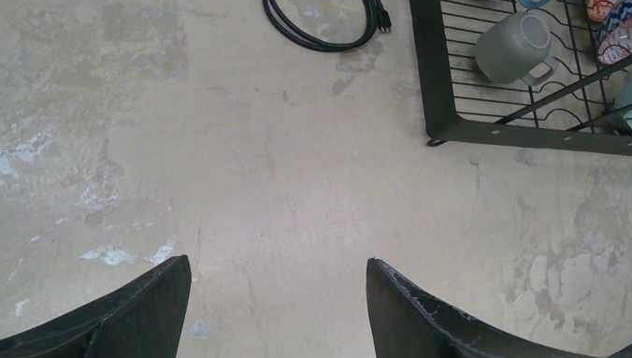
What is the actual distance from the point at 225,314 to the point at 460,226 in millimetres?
263

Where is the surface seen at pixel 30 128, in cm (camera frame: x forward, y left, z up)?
(32.1, 23.6, 4.2)

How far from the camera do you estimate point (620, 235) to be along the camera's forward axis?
20.46 inches

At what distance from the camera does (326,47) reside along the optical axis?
1.421ft

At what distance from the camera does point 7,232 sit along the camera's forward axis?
0.296m

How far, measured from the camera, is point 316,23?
44.5 centimetres

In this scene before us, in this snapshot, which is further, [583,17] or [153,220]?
[583,17]

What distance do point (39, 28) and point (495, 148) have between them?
1.583 ft

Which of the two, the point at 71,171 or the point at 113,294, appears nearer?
the point at 113,294

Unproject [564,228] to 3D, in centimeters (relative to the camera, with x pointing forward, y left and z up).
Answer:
(49.0, -29.6, -6.0)

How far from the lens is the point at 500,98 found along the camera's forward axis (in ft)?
1.620

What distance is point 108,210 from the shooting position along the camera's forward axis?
32.5 centimetres

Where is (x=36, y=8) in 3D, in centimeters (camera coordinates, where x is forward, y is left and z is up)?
(34.8, 24.7, 15.0)

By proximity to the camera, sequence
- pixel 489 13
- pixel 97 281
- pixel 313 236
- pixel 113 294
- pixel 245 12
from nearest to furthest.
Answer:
pixel 113 294 < pixel 97 281 < pixel 313 236 < pixel 245 12 < pixel 489 13

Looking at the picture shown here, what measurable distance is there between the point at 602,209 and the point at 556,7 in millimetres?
271

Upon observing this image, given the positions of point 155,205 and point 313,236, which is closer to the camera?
point 155,205

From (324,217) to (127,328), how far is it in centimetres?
30.5

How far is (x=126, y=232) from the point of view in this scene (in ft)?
1.067

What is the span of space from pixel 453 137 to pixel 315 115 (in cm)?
14.6

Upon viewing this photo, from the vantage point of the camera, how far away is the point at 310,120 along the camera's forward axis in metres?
0.411

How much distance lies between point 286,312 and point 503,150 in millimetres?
322

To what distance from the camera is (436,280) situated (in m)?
0.413

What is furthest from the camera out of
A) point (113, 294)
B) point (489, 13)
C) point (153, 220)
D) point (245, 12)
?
point (489, 13)
